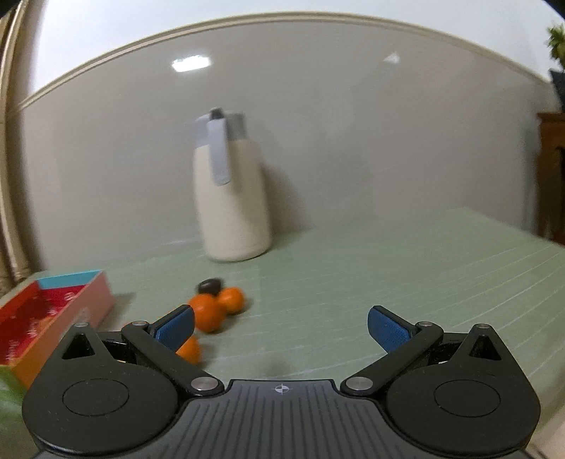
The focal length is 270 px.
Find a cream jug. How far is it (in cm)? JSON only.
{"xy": [231, 197], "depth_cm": 42.2}
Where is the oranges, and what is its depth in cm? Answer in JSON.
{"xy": [207, 312], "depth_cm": 25.4}
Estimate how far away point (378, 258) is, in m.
0.396
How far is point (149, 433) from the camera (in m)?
0.037
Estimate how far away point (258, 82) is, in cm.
51.0
